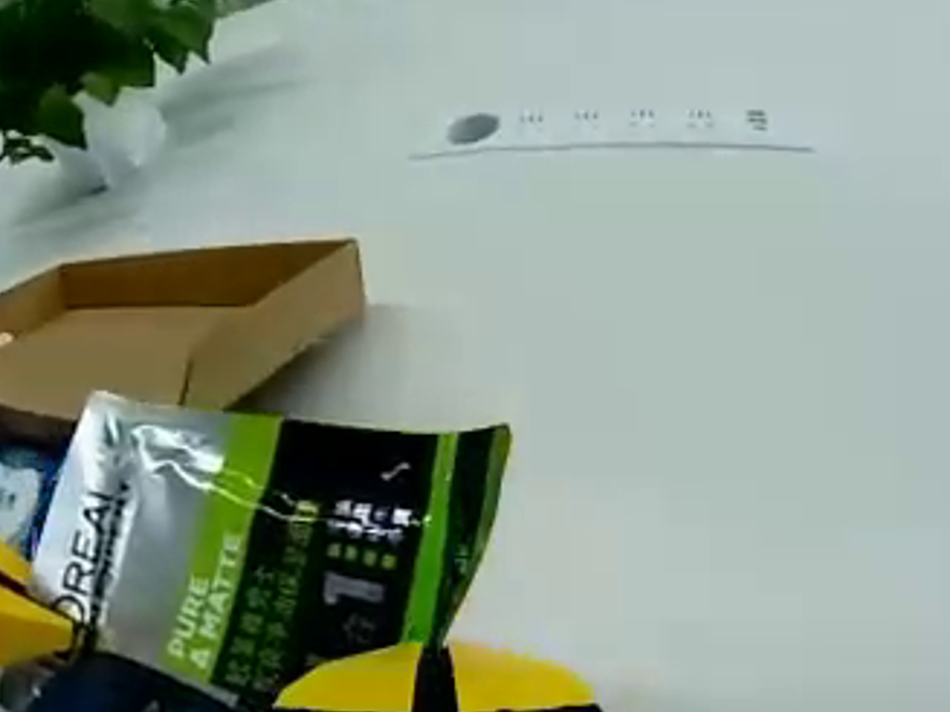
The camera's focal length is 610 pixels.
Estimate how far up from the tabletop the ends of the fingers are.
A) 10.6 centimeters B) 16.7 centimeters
A
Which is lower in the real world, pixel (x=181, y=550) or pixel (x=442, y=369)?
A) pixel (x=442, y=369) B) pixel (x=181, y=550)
A
